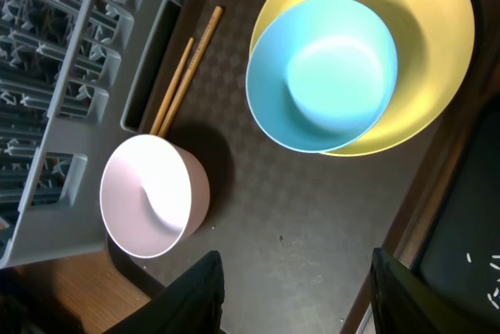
The plate at [430, 24] — how far ahead of the fingertips along the approach axis? Tell me briefly. Answer: Around 0.19 meters to go.
how far till the fingertips are even with the white bowl at [155, 185]
Tell me briefly. Answer: The white bowl at [155, 185] is 0.23 meters ahead.
What's the left-right separation from the fingertips to the plate at [430, 24]? Tell me briefly. Answer: Around 0.11 meters to the right.
Homework: given the wrist camera view, must the robot's hand move up or down to point directly at the plate at [430, 24]? Tell me briefly. Answer: Shift up, then it points at the plate at [430, 24].
In this wrist-cam shot, is the white bowl at [155, 185] on the left or the right side of the fingers? Tell me briefly. Answer: Hmm, left.
